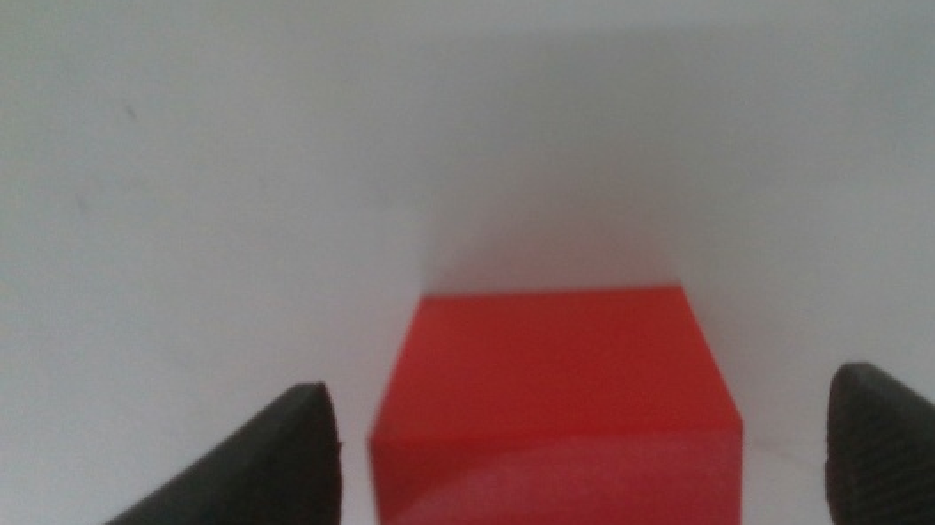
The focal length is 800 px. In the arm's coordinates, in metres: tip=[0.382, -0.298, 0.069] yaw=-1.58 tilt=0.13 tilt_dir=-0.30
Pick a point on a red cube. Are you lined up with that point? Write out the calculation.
Red cube: at (554, 410)
Going straight down, the gripper lands at: (601, 425)
Gap right in the image ≈ -0.006 m
Gap up in the image ≈ 0.005 m
Image right, in the arm's axes = (cos(yaw), sin(yaw)) = (cos(-1.58), sin(-1.58)) = (-0.009, -1.000)
Image up, in the arm's axes = (-sin(yaw), cos(yaw)) = (1.000, -0.009)
Move = gap right * image right + gap up * image up = -0.006 * (-0.009, -1.000) + 0.005 * (1.000, -0.009) = (0.005, 0.006) m
Goal = tip + move = (0.382, -0.298) + (0.005, 0.006) = (0.387, -0.292) m
Length of the move = sqrt(0.005^2 + 0.006^2) = 0.008 m
Lined up (within 0.02 m)? 0.008 < 0.02, so yes
